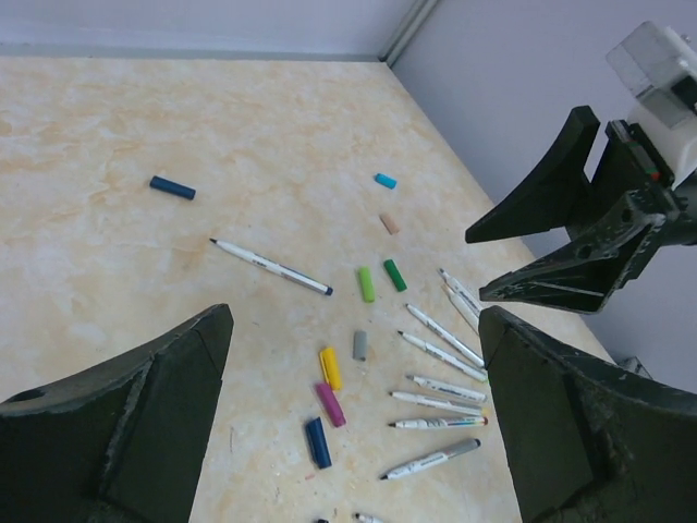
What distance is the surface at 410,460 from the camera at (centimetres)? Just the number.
41.1

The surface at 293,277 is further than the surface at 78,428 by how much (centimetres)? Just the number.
37.1

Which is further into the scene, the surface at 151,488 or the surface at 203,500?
surface at 203,500

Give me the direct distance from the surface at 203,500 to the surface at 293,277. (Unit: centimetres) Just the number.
21.2

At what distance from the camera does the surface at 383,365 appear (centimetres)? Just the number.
45.2

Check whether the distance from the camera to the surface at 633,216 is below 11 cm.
No

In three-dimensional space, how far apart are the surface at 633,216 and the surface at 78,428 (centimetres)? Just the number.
25.1

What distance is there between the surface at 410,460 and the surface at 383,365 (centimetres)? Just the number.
9.5

